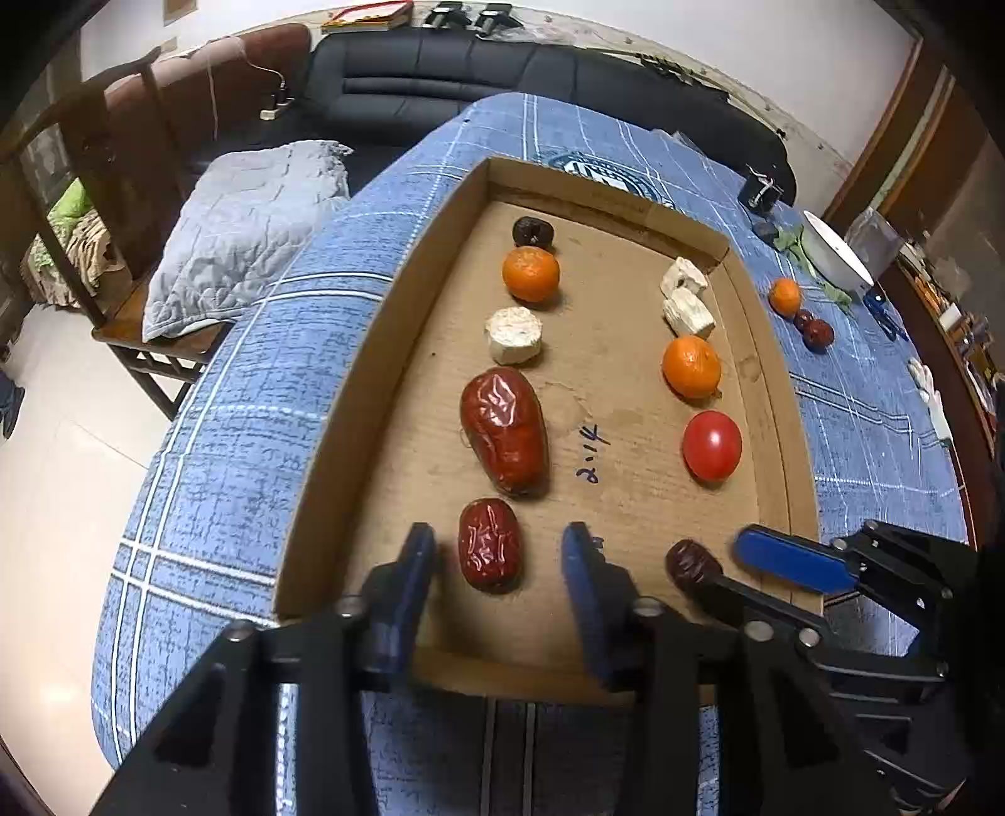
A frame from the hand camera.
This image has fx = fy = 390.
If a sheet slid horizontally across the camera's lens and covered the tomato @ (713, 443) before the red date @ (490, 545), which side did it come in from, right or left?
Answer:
right
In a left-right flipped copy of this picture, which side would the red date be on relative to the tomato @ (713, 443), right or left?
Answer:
right
